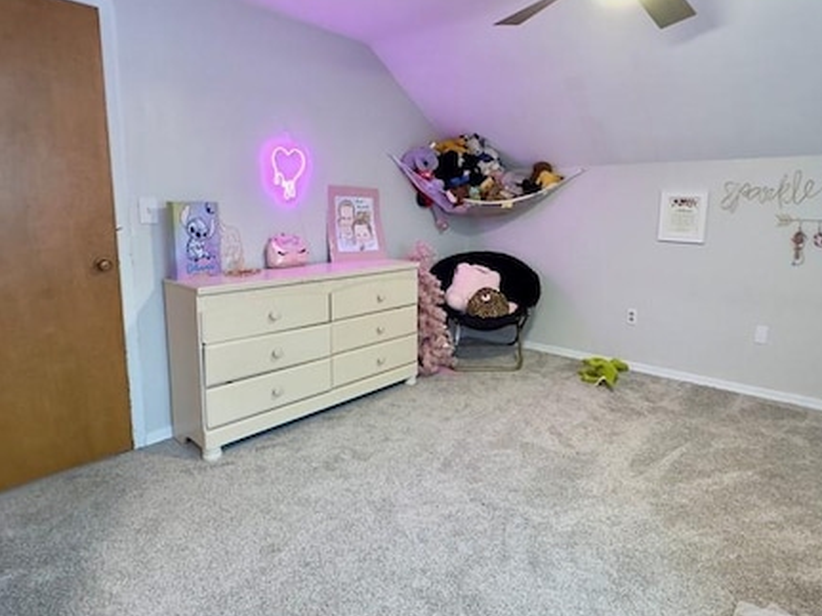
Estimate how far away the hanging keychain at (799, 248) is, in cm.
305.5
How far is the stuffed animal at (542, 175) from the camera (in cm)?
392.2
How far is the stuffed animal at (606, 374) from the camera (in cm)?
349.6
